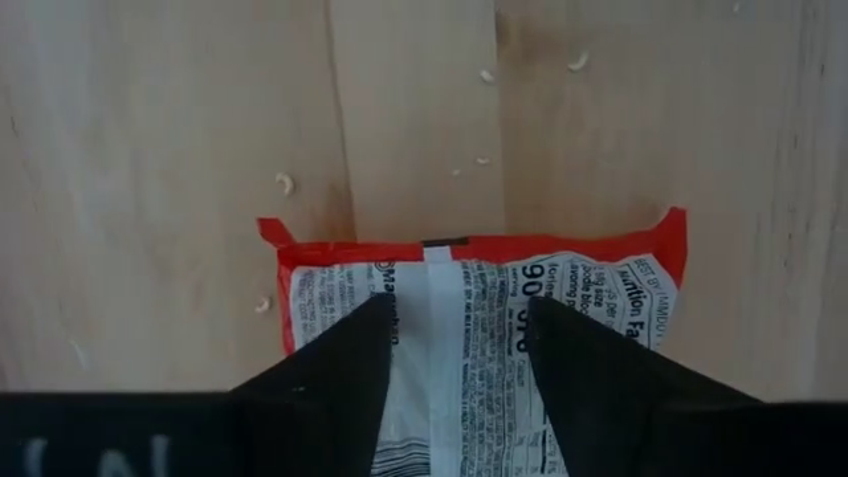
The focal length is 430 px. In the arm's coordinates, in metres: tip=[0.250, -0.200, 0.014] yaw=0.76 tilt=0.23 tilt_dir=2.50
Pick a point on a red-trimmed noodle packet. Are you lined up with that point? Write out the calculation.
Red-trimmed noodle packet: at (596, 285)
Spot straight below the gripper: (466, 318)
Gap right in the picture ≈ 0.032 m
Gap up in the picture ≈ 0.008 m
Picture right, in the arm's axes = (cos(yaw), sin(yaw)) = (cos(0.76), sin(0.76)) = (0.725, 0.689)
Picture up, in the arm's axes = (-sin(yaw), cos(yaw)) = (-0.689, 0.725)
Move = gap right × picture right + gap up × picture up = 0.032 × (0.725, 0.689) + 0.008 × (-0.689, 0.725) = (0.018, 0.028) m
Goal = tip + move = (0.250, -0.200) + (0.018, 0.028) = (0.268, -0.172) m
Length of the move = √(0.018² + 0.028²) = 0.033 m
Lined up (within 0.02 m)? 0.033 ≥ 0.02, so no
